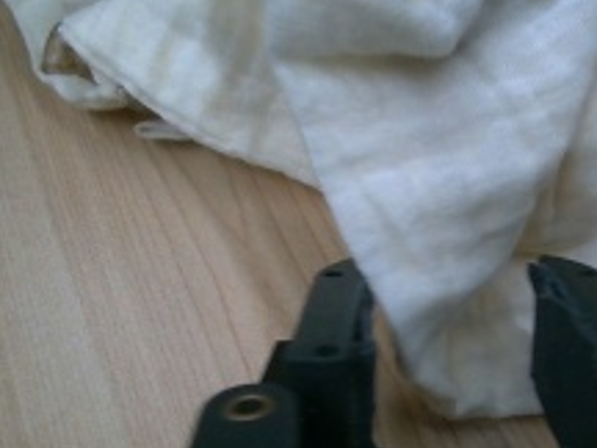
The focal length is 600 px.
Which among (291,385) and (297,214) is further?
(297,214)

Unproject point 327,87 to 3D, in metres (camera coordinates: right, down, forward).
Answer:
(0.005, -0.021, 0.094)

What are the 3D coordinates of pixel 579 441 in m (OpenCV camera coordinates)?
(0.035, 0.027, 0.069)

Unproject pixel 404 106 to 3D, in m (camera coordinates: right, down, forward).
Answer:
(0.016, -0.018, 0.091)

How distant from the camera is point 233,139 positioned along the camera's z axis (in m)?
0.140

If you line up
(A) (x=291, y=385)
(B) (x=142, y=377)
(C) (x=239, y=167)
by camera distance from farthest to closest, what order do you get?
(C) (x=239, y=167)
(B) (x=142, y=377)
(A) (x=291, y=385)

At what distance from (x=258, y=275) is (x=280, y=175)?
2.5 centimetres

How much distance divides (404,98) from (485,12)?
18 mm

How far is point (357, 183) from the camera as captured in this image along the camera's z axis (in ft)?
0.295

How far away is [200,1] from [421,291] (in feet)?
0.291

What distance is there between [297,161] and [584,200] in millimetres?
67

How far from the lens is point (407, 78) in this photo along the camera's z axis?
0.301 feet

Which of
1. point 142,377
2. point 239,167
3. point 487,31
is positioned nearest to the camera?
point 487,31

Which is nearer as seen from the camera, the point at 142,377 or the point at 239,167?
the point at 142,377

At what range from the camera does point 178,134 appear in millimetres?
157

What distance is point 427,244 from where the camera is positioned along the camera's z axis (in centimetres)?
8.5

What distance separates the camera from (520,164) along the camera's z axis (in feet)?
0.273

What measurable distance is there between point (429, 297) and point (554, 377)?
0.021m

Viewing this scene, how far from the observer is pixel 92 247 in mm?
149

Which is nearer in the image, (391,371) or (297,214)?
(391,371)

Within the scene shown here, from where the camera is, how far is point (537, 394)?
0.087 m

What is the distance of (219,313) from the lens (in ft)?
0.432

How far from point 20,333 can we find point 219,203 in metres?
0.051
